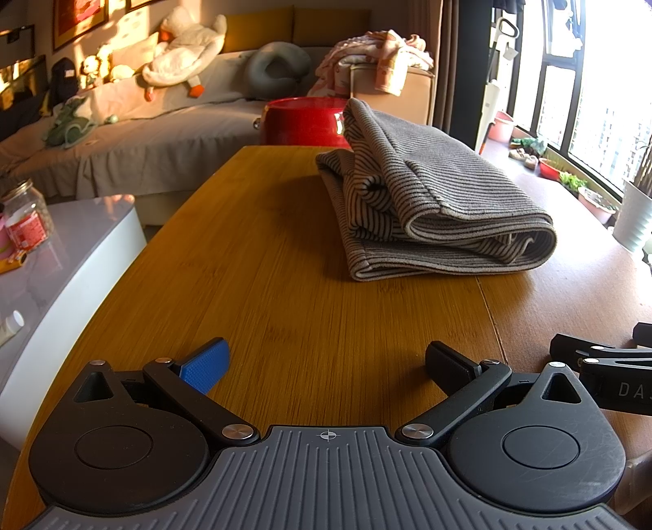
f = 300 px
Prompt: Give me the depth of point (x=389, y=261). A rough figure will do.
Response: 19cm

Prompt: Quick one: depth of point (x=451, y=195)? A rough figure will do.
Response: 19cm

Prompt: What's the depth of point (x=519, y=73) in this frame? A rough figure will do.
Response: 274cm

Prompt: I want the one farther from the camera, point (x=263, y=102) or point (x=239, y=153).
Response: Point (x=263, y=102)

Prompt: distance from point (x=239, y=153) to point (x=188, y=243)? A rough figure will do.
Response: 23cm

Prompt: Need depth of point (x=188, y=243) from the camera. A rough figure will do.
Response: 24cm

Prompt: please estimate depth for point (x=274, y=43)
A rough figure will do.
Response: 112cm

